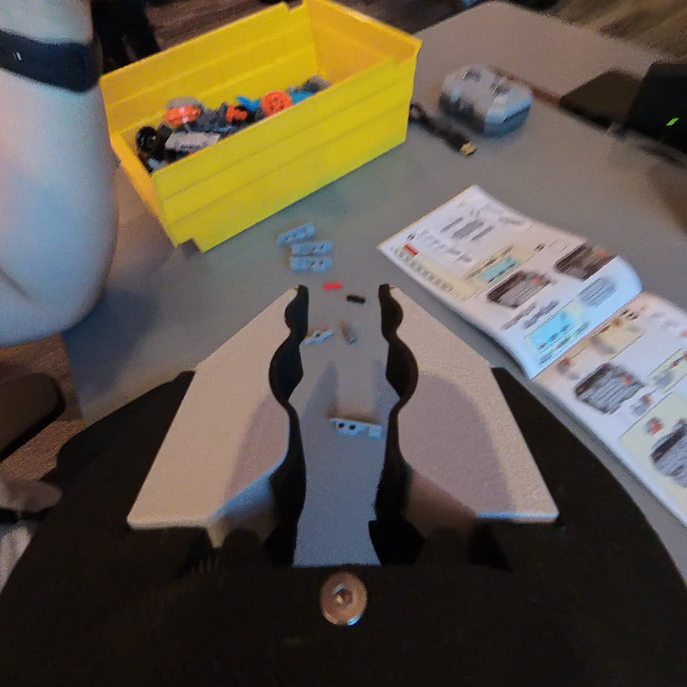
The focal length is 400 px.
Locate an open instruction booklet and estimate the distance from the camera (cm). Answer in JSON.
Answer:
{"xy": [593, 361], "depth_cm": 28.1}

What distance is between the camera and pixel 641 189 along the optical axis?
36.7 centimetres

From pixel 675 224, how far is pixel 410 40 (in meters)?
0.297

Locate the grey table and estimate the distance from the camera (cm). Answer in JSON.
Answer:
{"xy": [542, 178], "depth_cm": 39.1}

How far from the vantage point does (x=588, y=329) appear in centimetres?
29.8

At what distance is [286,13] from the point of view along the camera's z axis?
45.5cm

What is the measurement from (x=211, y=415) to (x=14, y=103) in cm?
27.1

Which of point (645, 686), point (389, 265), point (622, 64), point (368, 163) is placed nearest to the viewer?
point (645, 686)

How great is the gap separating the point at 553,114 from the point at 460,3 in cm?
248.4

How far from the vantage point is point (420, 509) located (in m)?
0.072

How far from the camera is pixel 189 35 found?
2.428m

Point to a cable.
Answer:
(442,129)

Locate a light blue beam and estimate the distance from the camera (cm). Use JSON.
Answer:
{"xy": [355, 427], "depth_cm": 28.3}

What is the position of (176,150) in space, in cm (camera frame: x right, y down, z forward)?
(-18.4, -21.6, 42.7)

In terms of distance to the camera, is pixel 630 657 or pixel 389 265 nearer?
pixel 630 657

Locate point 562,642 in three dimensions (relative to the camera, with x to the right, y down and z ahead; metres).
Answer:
(0.026, 0.035, 0.048)

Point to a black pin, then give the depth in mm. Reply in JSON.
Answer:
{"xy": [355, 299], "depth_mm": 341}

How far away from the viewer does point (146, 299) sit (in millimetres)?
378

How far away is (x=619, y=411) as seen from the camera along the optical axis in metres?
0.263

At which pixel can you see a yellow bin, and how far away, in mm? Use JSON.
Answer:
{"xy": [287, 157], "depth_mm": 367}

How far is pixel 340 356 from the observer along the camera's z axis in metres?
0.321

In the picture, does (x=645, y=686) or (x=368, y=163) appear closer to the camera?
(x=645, y=686)

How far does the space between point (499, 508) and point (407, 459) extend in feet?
0.055
